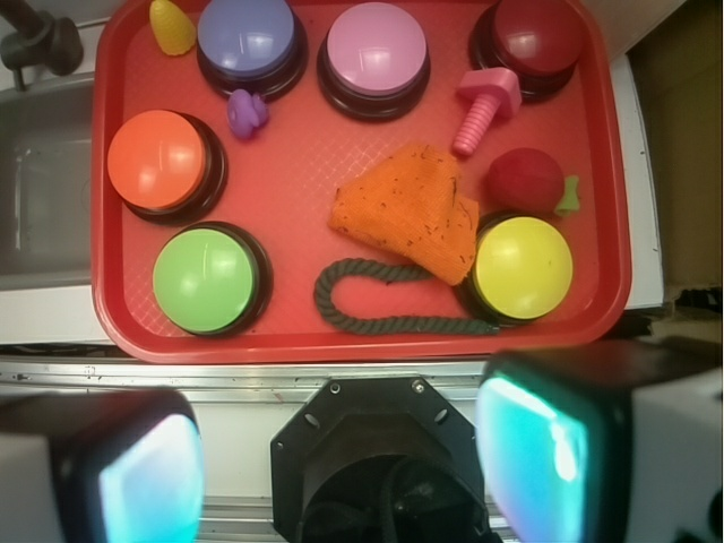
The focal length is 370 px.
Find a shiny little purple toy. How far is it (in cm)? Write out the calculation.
Location: (246, 112)
Edge pixels: (247, 92), (247, 139)
Size in pixels = 139 - 92 = 47 px
Actual size ~ 3.4 cm
Depth = focal length * actual size / size in pixels = 370 * 3.4 / 47 = 26.8 cm
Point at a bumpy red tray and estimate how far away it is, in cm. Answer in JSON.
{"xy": [306, 329], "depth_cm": 28.9}
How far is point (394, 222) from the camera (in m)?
0.26
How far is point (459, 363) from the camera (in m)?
0.28
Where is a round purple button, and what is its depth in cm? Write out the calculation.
Location: (248, 37)
Edge pixels: (199, 48), (304, 48)
Size in pixels = 304 - 199 = 105 px
Actual size ~ 7.7 cm
Depth = focal length * actual size / size in pixels = 370 * 7.7 / 105 = 27.1 cm
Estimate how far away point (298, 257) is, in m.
0.29
